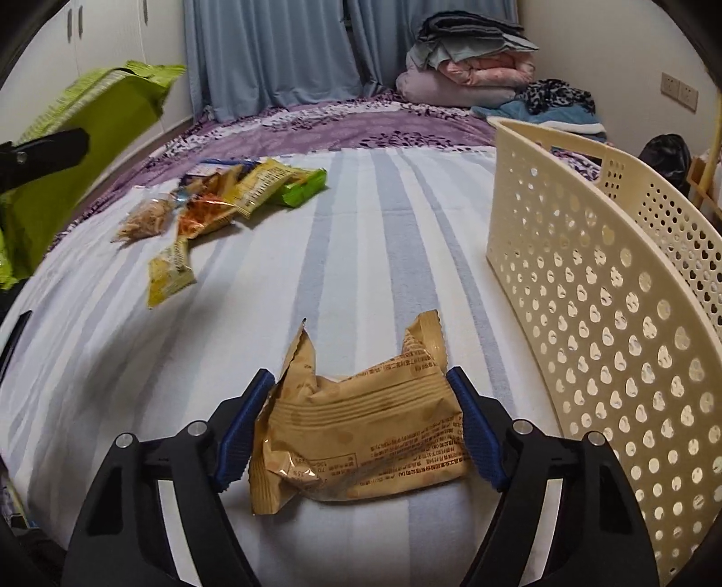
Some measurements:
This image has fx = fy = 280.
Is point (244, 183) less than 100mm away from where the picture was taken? No.
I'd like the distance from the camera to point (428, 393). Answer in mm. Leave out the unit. 94
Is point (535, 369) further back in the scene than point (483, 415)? Yes.
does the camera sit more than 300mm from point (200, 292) No.
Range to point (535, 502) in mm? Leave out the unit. 41
